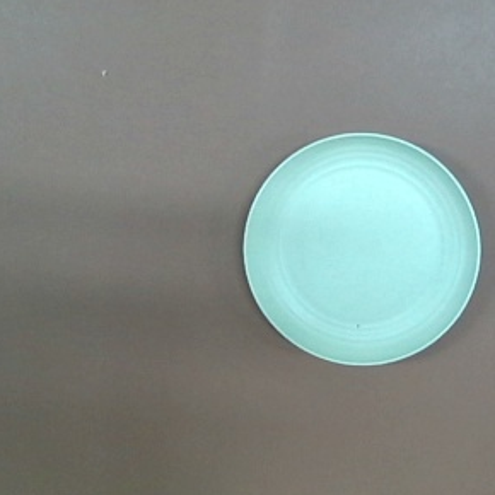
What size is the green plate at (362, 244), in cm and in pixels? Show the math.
Real size: about 22.5 cm
Edges: (279, 166), (444, 331)
Size in pixels = sqrt((444 - 279)^2 + (331 - 166)^2) = 233 px
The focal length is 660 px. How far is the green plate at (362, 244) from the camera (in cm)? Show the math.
Distance = focal length * real size / size in pixels = 660 * 22.5 / 233 = 63.7 cm
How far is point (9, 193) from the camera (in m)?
0.659
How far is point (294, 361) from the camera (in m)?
0.683
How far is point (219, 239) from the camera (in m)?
0.656
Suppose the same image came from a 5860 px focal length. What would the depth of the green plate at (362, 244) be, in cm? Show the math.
Distance = focal length * real size / size in pixels = 5860 * 22.5 / 233 = 565.9 cm
